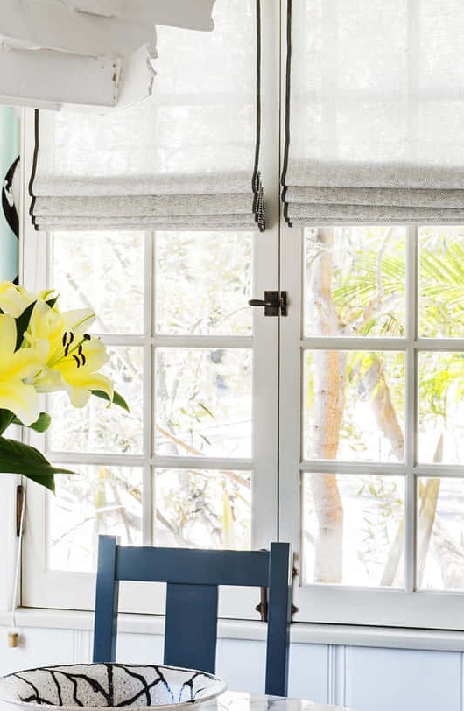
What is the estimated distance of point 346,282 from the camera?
142 inches

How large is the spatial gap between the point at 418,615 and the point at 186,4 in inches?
72.2

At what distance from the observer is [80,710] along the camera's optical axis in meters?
2.00

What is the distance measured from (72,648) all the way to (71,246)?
90cm

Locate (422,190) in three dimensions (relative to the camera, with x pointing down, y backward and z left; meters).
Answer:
(-0.34, -3.49, -0.40)

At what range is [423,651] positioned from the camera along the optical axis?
3.44 m

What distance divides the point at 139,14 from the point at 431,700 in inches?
75.2

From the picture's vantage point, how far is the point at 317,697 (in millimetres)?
3492

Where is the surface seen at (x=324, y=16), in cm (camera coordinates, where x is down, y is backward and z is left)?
(-71, -358, -19)

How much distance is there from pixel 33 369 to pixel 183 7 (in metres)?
0.48

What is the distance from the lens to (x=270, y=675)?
9.63 ft

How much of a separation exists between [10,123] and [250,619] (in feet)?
4.01

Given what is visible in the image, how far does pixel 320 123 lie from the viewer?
11.7 feet

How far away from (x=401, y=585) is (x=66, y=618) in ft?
2.45

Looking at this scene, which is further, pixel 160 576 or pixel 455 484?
pixel 455 484

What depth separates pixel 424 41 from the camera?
353cm

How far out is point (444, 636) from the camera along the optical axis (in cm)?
344

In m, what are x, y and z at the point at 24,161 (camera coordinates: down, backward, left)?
(-0.43, -3.72, 0.46)

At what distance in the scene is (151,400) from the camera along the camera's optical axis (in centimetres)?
369

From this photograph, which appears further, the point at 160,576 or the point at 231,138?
the point at 231,138
